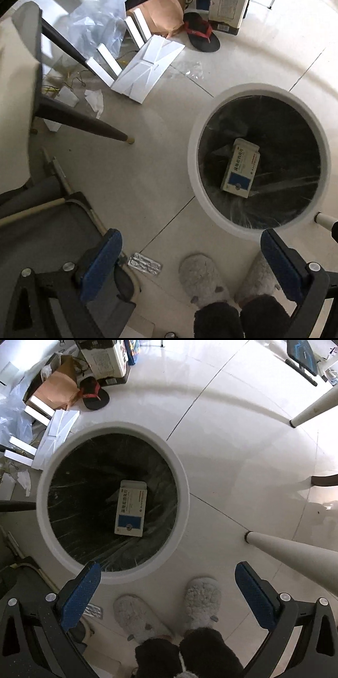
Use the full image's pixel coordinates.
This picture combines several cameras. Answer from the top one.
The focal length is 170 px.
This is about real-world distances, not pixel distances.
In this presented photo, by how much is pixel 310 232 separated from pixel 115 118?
0.806m

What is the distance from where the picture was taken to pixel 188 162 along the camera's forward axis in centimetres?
24.6

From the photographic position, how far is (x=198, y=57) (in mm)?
502

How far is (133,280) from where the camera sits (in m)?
0.515

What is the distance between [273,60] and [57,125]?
855 mm

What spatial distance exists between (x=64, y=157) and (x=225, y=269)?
0.715m

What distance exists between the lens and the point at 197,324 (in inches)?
12.97

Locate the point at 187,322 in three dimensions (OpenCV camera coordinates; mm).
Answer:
(56, 641, 513)

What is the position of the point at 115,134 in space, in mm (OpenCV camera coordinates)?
(-130, -84, 400)

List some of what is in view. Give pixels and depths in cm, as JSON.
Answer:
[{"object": "blister pack", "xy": [145, 264], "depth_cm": 53.1}]

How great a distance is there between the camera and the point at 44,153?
58.5 cm

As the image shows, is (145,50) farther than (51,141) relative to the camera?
No

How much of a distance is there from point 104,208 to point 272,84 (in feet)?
2.344

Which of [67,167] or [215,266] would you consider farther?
[67,167]

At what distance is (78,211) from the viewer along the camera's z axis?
1.692 feet

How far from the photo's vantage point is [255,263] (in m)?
0.466

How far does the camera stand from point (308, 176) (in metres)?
0.248

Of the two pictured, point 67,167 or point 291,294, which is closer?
point 291,294
